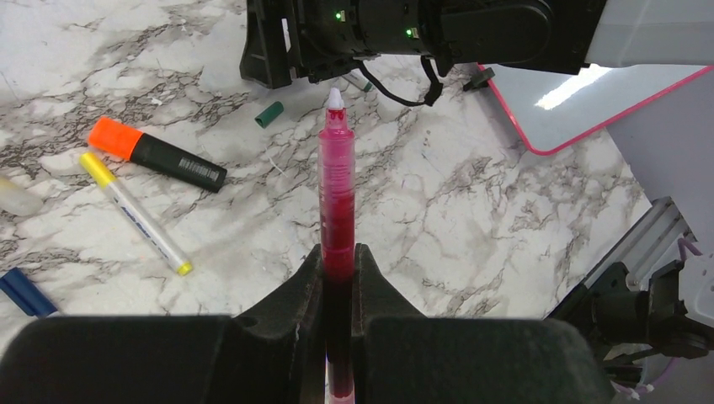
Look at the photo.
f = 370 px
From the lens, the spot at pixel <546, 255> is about 19.0in away.
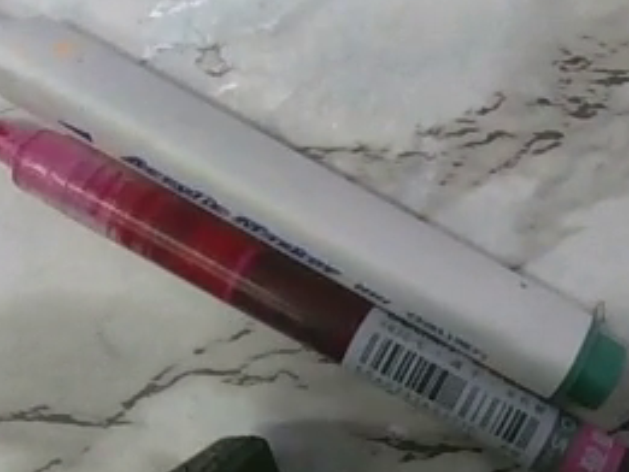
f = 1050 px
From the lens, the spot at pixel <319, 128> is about 5.9in away.
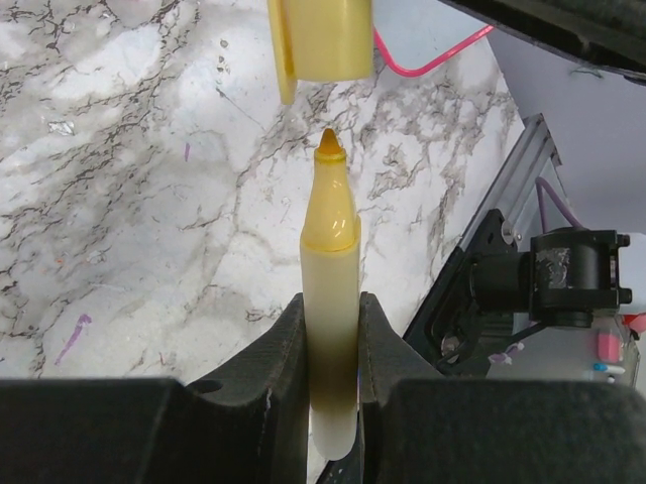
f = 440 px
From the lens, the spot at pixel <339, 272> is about 4.0in away.
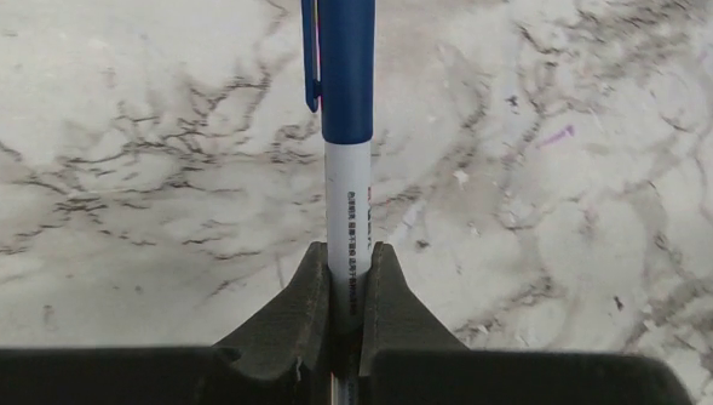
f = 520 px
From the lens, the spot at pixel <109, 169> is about 7.5in away.
